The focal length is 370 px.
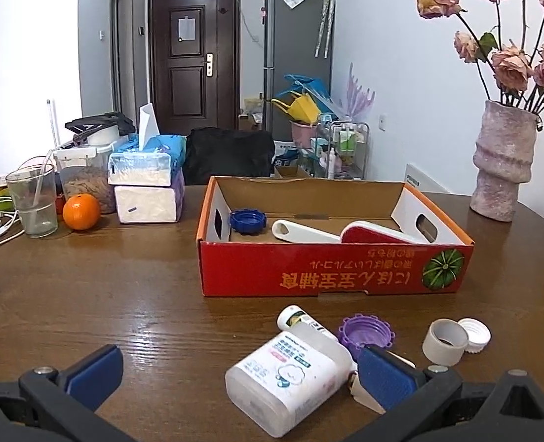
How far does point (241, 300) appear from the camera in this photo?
404mm

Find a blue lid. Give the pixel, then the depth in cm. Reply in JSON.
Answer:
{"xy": [247, 220], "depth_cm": 57.3}

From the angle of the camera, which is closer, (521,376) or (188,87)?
(521,376)

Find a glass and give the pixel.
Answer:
(32, 202)

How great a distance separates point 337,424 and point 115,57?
155.47 inches

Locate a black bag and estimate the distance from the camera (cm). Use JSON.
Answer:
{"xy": [228, 155], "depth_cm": 187.5}

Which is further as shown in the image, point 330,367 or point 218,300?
point 218,300

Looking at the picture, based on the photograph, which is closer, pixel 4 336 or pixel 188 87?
pixel 4 336

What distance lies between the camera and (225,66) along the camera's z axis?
4.468 meters

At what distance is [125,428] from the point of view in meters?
0.237

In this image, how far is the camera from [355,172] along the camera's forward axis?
7.384 feet

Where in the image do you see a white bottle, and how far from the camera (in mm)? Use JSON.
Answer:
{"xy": [286, 382], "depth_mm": 246}

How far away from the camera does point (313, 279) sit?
1.325 ft

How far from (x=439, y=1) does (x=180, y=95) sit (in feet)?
14.976

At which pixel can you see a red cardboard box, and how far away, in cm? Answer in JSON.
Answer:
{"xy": [335, 274], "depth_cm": 40.2}

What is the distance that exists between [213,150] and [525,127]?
1.539 metres

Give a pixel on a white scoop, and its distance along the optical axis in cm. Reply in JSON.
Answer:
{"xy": [305, 232], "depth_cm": 51.6}

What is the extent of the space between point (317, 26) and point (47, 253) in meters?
3.003

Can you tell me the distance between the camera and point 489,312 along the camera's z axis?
15.69 inches

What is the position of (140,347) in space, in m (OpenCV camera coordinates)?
(-0.126, 0.120, 0.324)

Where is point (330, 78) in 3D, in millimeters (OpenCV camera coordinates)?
(517, -1238, 3005)

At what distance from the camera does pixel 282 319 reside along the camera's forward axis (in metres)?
0.344

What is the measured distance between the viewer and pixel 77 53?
228.4cm
